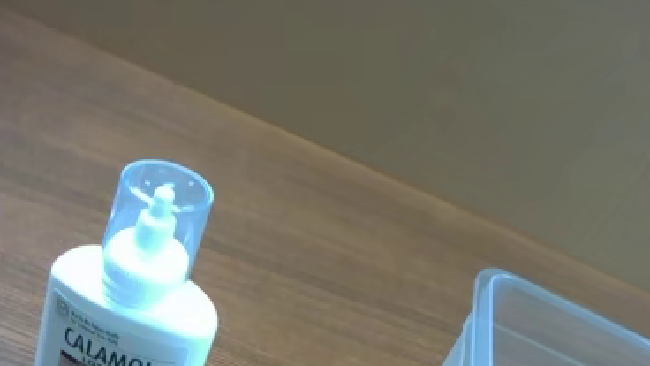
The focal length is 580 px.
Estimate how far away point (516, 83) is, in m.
0.571
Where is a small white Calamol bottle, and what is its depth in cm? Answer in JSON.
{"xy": [129, 319], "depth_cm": 19.3}
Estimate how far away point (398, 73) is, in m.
0.570
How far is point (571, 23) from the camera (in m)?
0.539
